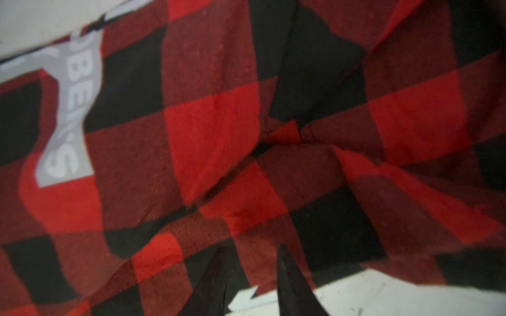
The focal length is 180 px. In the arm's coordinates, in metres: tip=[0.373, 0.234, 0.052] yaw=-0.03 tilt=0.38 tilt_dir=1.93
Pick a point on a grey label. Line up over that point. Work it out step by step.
Grey label: at (68, 117)
Spot straight below the gripper: (251, 238)
Offset right in the picture ≈ -0.095 m
Offset up in the picture ≈ 0.068 m
Picture right, in the arm's axes = (cos(yaw), sin(yaw)) = (cos(-0.03), sin(-0.03)) = (1.000, -0.030)
Picture up, in the arm's axes = (-sin(yaw), cos(yaw)) = (0.030, 1.000)
Move = offset right × picture right + offset up × picture up = -0.095 × (1.000, -0.030) + 0.068 × (0.030, 1.000) = (-0.093, 0.071) m
Target = tip + move = (0.373, 0.234) + (-0.093, 0.071) = (0.280, 0.305) m
Length of the move = √((-0.093)² + 0.071²) = 0.117 m
Already lined up (within 0.02 m)? 0.117 ≥ 0.02, so no
